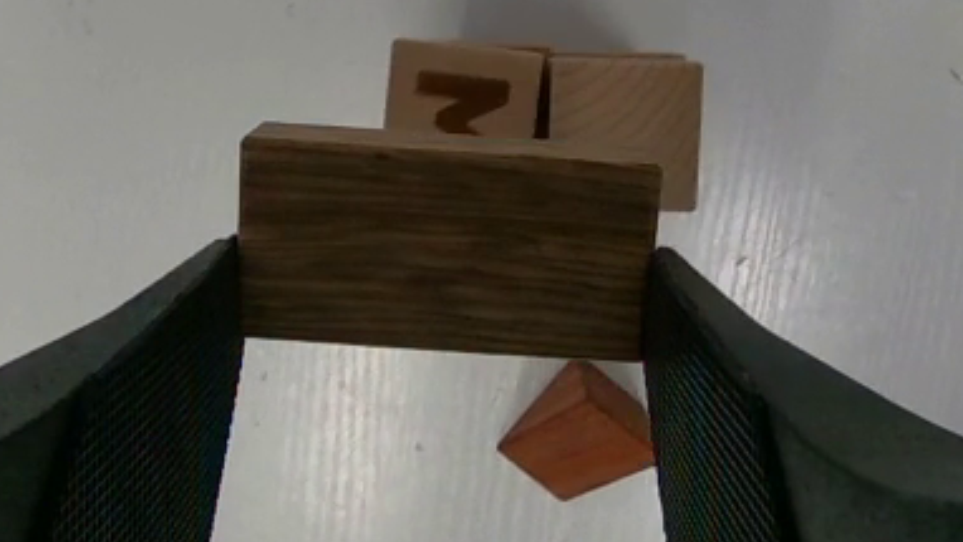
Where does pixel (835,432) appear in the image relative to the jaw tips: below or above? Below.
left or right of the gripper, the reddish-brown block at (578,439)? Right.
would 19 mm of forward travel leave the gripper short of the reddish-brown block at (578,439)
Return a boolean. True
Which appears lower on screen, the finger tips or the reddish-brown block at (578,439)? The reddish-brown block at (578,439).
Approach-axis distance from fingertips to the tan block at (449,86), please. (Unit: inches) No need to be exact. Approx. 2 in.
